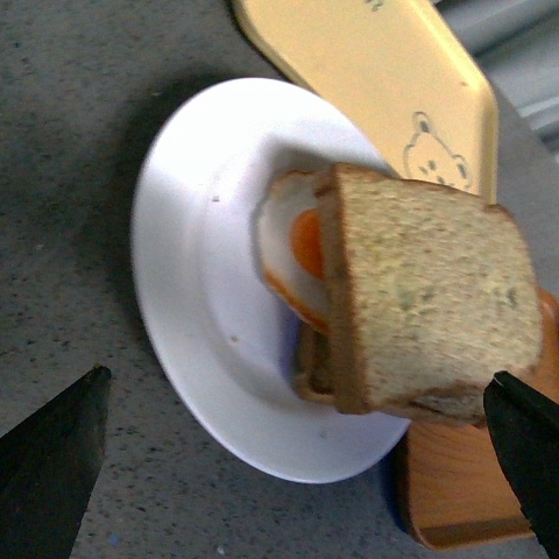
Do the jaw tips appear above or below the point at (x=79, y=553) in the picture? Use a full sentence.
In the picture, the jaw tips are above the point at (x=79, y=553).
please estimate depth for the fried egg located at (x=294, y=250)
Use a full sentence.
The fried egg located at (x=294, y=250) has a depth from the camera of 0.241 metres.
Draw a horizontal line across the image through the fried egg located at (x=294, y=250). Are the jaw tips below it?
Yes.
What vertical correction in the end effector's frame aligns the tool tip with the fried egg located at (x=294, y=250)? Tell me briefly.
You'd move 0.035 metres down.
